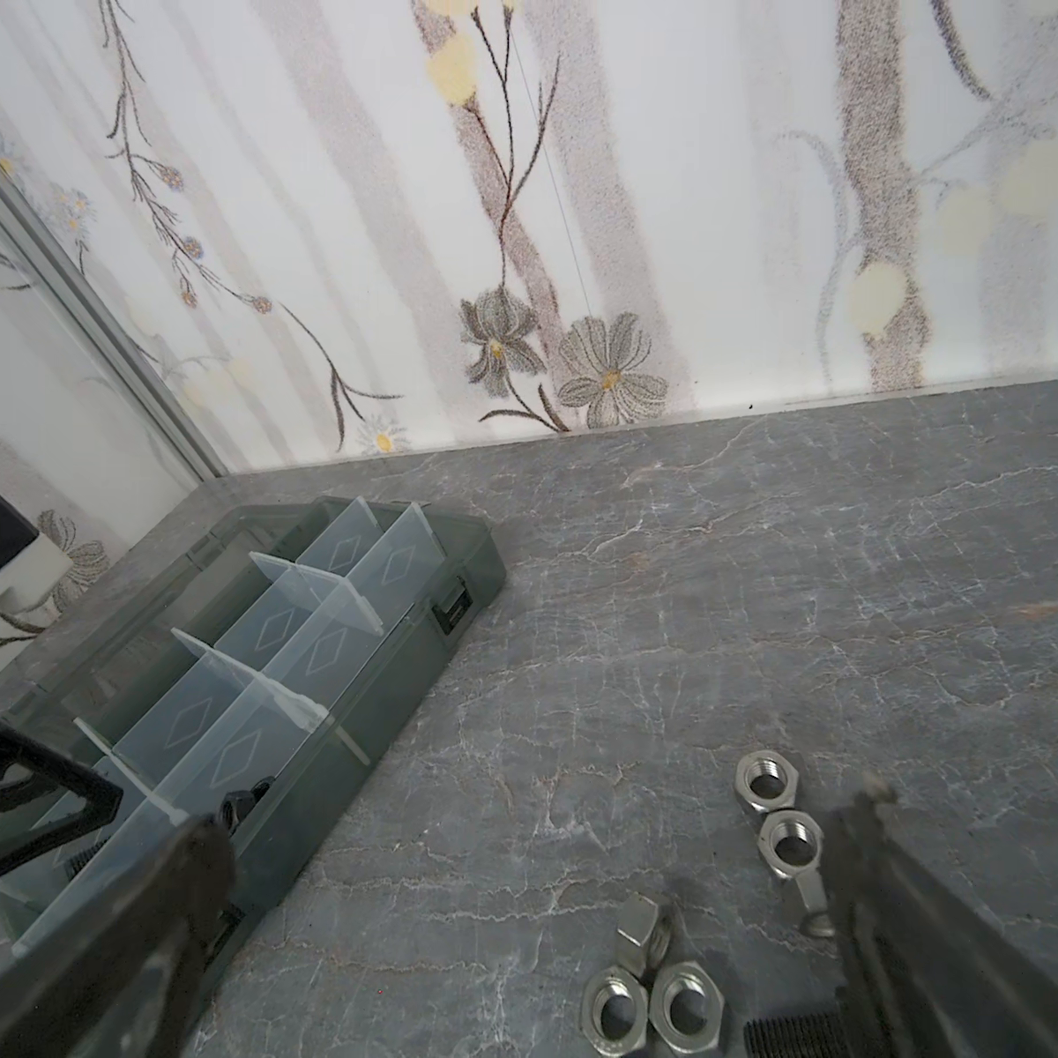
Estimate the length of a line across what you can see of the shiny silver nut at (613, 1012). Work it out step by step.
Real span ≈ 2.4 cm
Opposite edges: (580, 1012), (646, 1012)
Apparent span = 646 − 580 = 66 px
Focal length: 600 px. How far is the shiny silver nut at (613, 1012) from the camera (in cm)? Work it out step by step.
Depth = focal length × real span ÷ apparent span = 600 × 2.4 ÷ 66 = 21.8 cm
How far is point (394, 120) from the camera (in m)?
0.455
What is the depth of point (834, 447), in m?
0.393
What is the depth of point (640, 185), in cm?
41.9
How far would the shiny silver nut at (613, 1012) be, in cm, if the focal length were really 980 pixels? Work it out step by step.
Depth = focal length × real span ÷ apparent span = 980 × 2.4 ÷ 66 = 35.6 cm
